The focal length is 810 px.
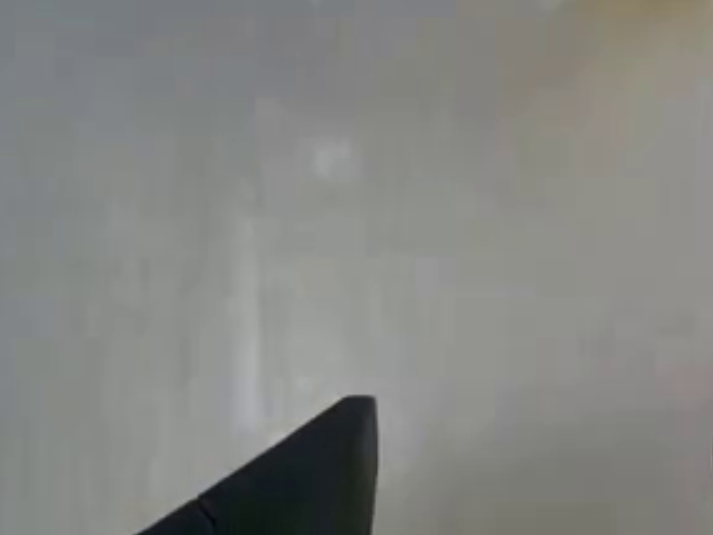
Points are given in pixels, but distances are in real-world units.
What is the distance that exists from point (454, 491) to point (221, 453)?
72 mm

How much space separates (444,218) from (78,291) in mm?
118

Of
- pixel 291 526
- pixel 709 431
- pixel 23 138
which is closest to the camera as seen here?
pixel 291 526

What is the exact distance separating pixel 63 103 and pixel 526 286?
0.165m

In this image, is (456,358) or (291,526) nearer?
(291,526)

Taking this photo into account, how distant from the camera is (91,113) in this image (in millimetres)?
289

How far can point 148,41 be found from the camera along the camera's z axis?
11.64 inches

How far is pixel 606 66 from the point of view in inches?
11.22

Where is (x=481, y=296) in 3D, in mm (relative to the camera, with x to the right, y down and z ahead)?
(42, 9, 264)

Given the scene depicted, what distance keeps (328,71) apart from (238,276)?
79mm

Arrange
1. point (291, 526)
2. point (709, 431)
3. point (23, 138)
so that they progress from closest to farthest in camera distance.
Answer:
point (291, 526) < point (709, 431) < point (23, 138)

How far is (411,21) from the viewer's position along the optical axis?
0.293 metres

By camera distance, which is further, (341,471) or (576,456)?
(576,456)

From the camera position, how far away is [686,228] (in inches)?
10.48

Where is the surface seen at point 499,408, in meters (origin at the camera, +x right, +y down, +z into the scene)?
(0.046, 0.045, 0.253)

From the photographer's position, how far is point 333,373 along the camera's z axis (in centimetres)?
25.9

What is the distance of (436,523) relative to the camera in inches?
9.62

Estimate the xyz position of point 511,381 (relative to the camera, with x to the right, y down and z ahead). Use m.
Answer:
(0.050, 0.037, 0.255)

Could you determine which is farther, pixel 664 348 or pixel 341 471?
pixel 664 348

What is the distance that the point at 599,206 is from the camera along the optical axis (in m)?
0.270

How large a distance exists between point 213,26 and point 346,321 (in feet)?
0.378

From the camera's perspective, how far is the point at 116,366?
26.4 centimetres

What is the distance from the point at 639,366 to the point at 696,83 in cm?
10.8
